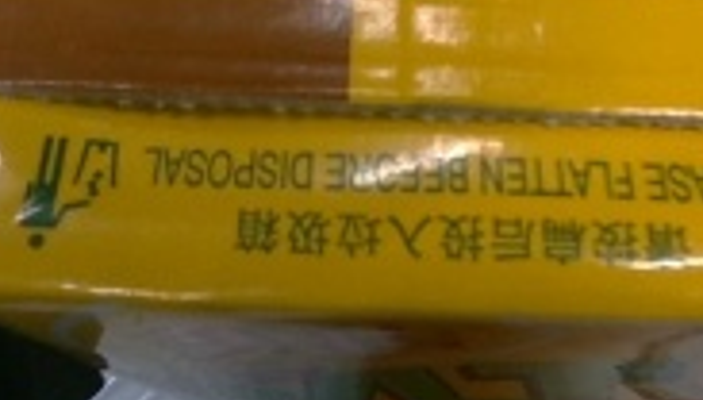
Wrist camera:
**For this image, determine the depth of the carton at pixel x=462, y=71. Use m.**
0.066 metres

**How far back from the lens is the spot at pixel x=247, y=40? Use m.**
0.067 metres

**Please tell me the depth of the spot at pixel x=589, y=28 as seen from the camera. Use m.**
0.068 metres

